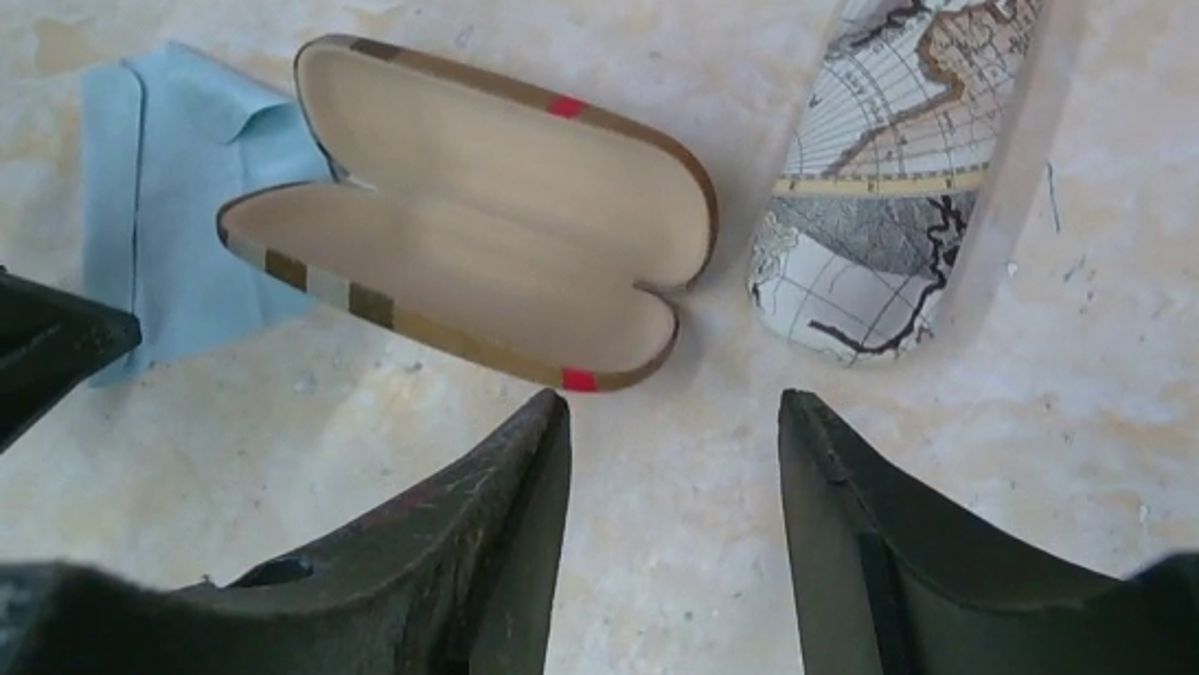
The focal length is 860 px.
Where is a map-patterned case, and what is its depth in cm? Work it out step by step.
Location: (864, 226)
Edges: (809, 98), (989, 161)
Size in pixels = √((989 − 809)² + (161 − 98)²) = 191 px
Actual size ≈ 5.8 cm
Depth = focal length × actual size ÷ size in pixels = 860 × 5.8 ÷ 191 = 26.1 cm
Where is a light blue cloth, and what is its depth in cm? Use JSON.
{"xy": [187, 134], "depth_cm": 34.7}
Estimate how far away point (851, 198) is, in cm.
25.6
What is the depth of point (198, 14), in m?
0.363
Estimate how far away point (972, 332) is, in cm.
27.9
